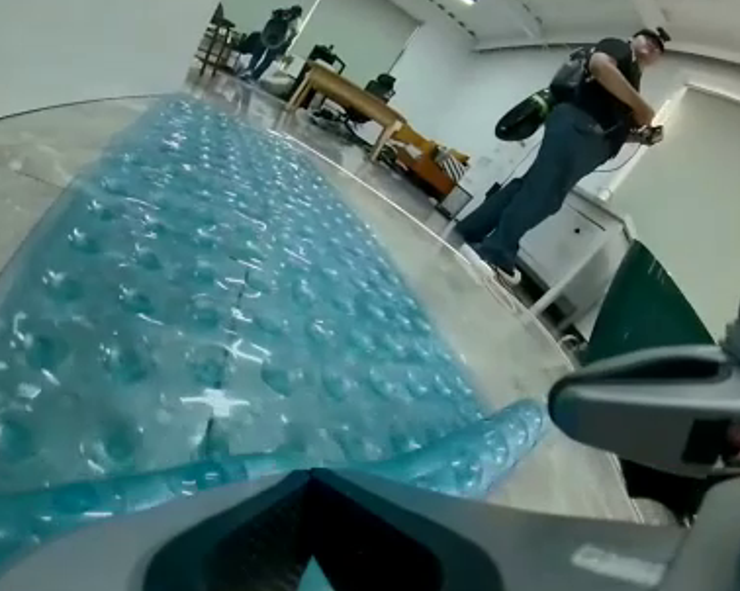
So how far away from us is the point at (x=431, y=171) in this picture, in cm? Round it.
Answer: 364
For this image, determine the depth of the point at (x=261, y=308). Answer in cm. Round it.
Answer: 20
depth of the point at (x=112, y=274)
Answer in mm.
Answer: 136
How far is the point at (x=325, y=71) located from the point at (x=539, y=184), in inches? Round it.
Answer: 70
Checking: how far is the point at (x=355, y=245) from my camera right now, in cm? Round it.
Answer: 44
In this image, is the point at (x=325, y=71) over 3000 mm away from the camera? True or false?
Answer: false
